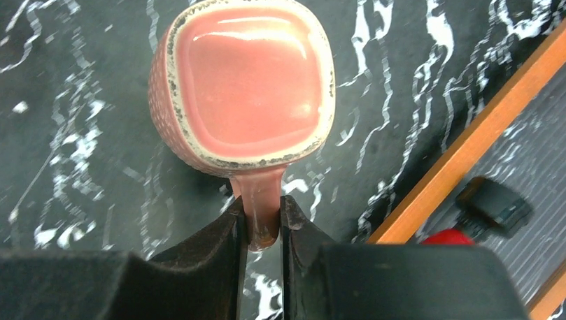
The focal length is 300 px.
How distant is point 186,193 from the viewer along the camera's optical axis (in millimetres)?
190

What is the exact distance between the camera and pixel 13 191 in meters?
0.166

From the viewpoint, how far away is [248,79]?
92 mm

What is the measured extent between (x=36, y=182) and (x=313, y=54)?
17.3 centimetres

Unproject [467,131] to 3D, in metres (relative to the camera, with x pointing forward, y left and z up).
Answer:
(0.214, -0.130, 0.020)

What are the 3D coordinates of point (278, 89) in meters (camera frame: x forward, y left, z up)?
(0.094, 0.001, 0.022)

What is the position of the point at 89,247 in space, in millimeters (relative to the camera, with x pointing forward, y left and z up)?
(181, 118, -53)

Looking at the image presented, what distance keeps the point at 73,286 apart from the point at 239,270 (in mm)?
96

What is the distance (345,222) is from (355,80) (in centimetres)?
10.2

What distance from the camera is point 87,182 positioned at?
175mm

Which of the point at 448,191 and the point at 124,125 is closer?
the point at 124,125

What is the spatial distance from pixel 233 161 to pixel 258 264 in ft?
0.437

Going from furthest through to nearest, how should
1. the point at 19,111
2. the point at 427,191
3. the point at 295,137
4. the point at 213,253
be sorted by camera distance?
the point at 427,191
the point at 19,111
the point at 295,137
the point at 213,253

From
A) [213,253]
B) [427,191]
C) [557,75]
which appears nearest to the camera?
[213,253]

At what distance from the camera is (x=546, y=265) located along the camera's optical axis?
0.273 m

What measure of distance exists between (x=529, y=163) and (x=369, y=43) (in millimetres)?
177

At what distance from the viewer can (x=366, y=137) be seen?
21.6 cm

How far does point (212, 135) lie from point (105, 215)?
0.127m

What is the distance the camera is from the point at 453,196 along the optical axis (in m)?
0.218

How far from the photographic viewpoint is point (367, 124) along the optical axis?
0.215 m

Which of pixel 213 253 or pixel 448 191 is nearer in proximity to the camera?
pixel 213 253

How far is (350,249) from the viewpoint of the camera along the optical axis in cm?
3.4

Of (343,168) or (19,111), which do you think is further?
(343,168)
